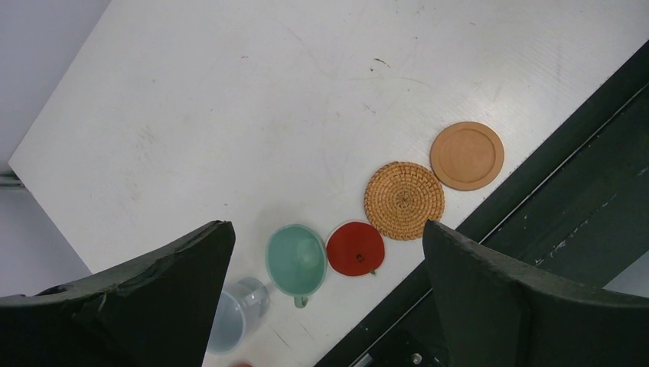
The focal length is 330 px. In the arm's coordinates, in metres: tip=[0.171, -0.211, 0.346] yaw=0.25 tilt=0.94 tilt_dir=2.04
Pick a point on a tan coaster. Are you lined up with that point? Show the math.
Tan coaster: at (404, 194)
Going straight down, the gripper lands at: (392, 208)
Offset right in the image ≈ 0.015 m
Offset up in the image ≈ 0.019 m
Image right, in the arm's axes = (cos(yaw), sin(yaw)) = (cos(0.25), sin(0.25)) = (0.969, 0.247)
Image up, in the arm's axes = (-sin(yaw), cos(yaw)) = (-0.247, 0.969)
Move = offset right * image right + offset up * image up = 0.015 * (0.969, 0.247) + 0.019 * (-0.247, 0.969) = (0.010, 0.022) m
Goal = tip + move = (0.171, -0.211) + (0.010, 0.022) = (0.181, -0.189) m
Distance to move = sqrt(0.010^2 + 0.022^2) = 0.024 m
Lined up (within 0.02 m)? 0.024 >= 0.02, so no
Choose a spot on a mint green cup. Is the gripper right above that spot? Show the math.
Mint green cup: at (296, 254)
Going straight down, the gripper lands at: (392, 208)
Offset right in the image ≈ -0.140 m
Offset up in the image ≈ -0.071 m
Image right, in the arm's axes = (cos(yaw), sin(yaw)) = (cos(0.25), sin(0.25)) = (0.969, 0.247)
Image up, in the arm's axes = (-sin(yaw), cos(yaw)) = (-0.247, 0.969)
Move = offset right * image right + offset up * image up = -0.140 * (0.969, 0.247) + (-0.071) * (-0.247, 0.969) = (-0.118, -0.103) m
Goal = tip + move = (0.171, -0.211) + (-0.118, -0.103) = (0.053, -0.314) m
Distance to move = sqrt((-0.118)^2 + (-0.103)^2) = 0.157 m
Lined up (within 0.02 m)? 0.157 >= 0.02, so no
